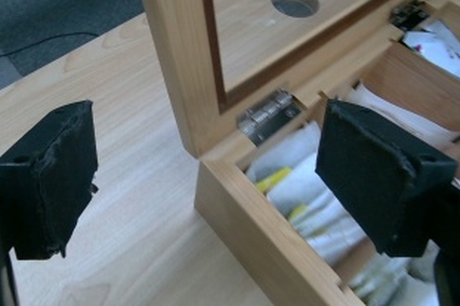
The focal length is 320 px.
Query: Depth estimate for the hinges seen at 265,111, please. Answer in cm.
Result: 17.2 centimetres
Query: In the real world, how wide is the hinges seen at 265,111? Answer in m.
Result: 0.017 metres
